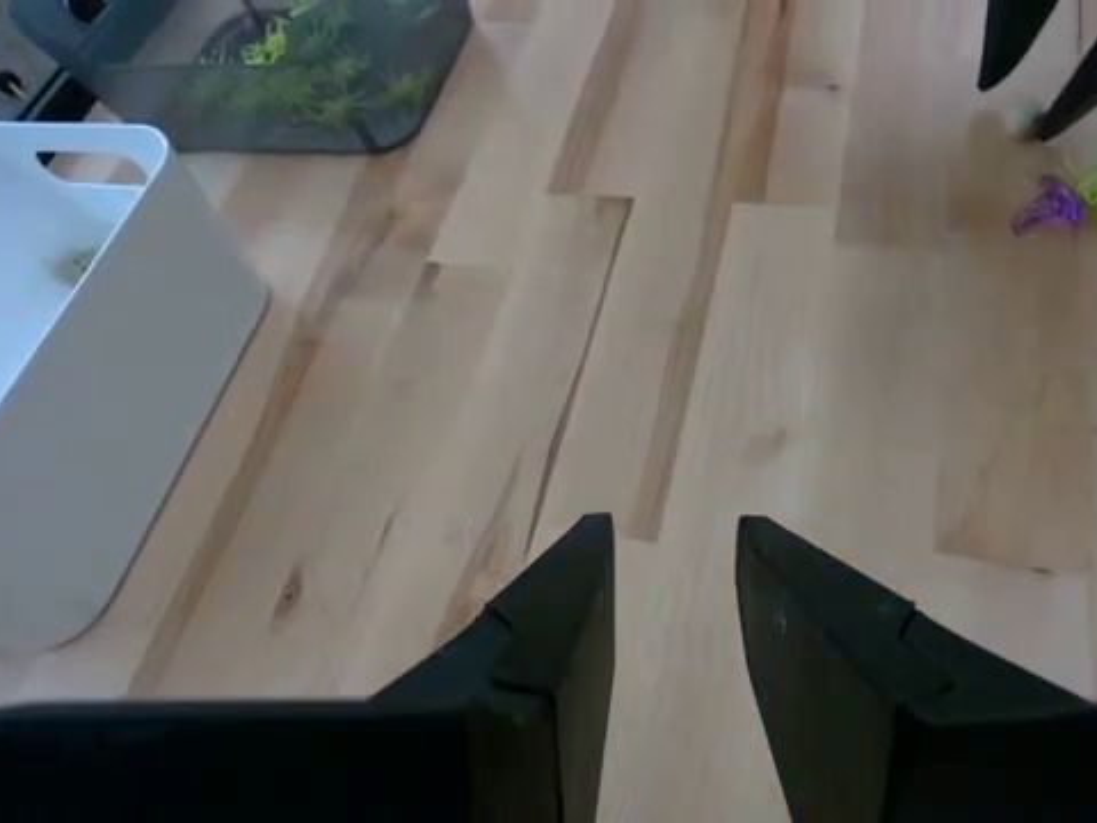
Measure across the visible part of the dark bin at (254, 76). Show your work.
True span ≈ 18.9 cm
Opposite edges: (76, 76), (446, 76)
Apparent span = 446 - 76 = 370 px
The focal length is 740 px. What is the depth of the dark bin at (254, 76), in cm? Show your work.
Distance from the camera = focal length * true span / apparent span = 740 * 18.9 / 370 = 37.8 cm
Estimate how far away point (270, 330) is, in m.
0.333
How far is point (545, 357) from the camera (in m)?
0.297
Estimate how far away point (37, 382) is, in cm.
23.6
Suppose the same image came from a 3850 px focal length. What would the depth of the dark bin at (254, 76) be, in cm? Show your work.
Distance from the camera = focal length * true span / apparent span = 3850 * 18.9 / 370 = 196.7 cm
